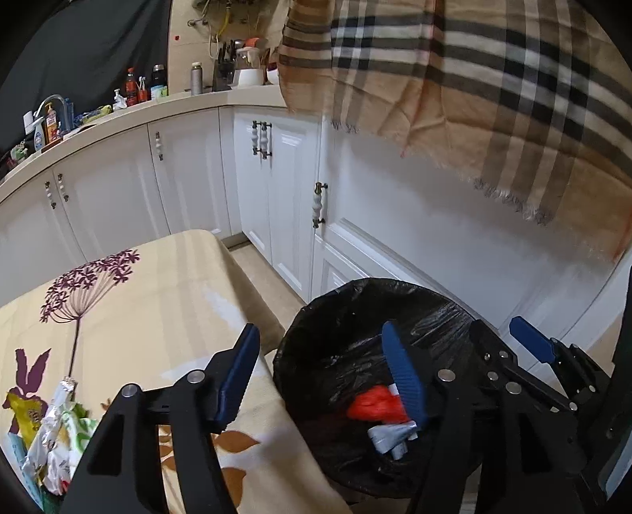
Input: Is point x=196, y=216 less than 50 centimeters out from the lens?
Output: Nope.
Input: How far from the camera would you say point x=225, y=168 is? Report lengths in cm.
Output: Approximately 95.6 centimeters.
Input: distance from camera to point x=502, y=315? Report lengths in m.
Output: Approximately 0.291 meters.
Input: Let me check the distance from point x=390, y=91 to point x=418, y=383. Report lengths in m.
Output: Approximately 0.329 meters.
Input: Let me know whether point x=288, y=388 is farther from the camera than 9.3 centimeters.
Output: Yep.
